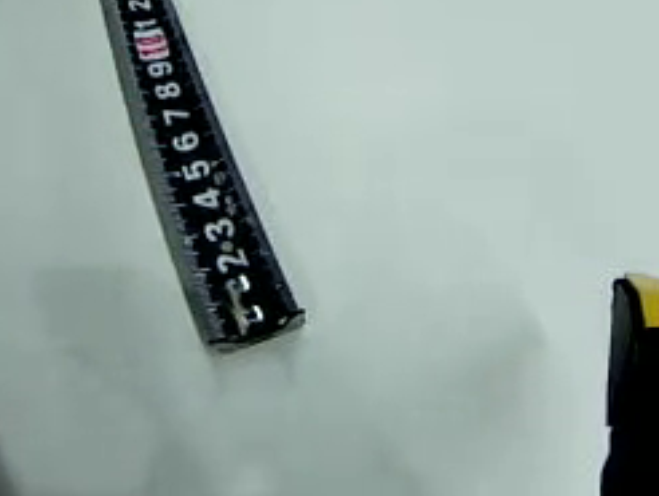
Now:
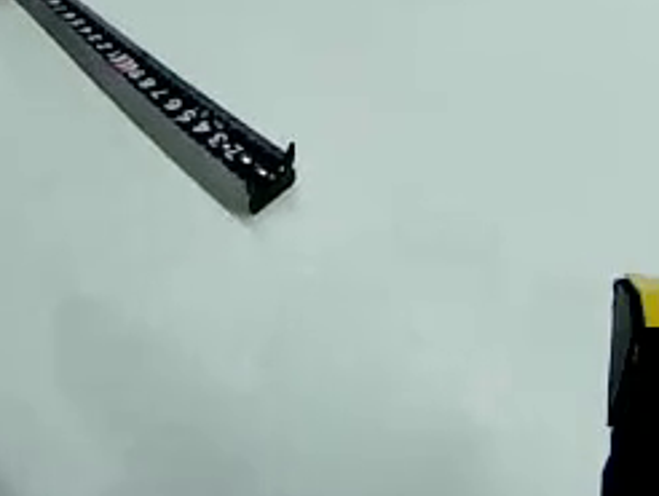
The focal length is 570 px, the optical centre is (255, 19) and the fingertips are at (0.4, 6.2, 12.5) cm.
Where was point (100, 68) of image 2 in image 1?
[116, 0]
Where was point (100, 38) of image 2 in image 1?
out of view
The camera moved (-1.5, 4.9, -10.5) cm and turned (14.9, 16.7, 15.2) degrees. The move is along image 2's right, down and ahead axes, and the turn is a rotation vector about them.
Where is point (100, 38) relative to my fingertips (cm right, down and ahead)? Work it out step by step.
Same point in image 1: out of view, so can't triangulate
Estimated depth ≈ 29.2 cm
Right of the camera ≈ -8.2 cm
Down from the camera ≈ 1.0 cm
From the fingertips = (right, down, depth) - fingertips = (-8.2, 1.0, 29.2) - (0.4, 6.2, 12.5) = (-8.6, -5.2, 16.7) cm
Between the fingers? no
